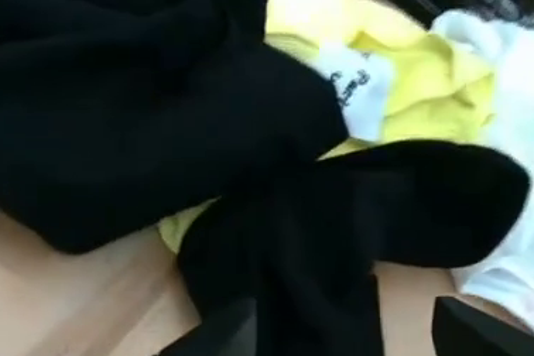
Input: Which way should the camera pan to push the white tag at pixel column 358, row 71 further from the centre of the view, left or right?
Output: Left.
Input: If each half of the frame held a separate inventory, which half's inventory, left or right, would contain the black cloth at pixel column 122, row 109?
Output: Left.
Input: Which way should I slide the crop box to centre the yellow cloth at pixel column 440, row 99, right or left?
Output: Right.
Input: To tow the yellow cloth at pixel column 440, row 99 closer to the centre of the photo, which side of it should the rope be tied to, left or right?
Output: Left.
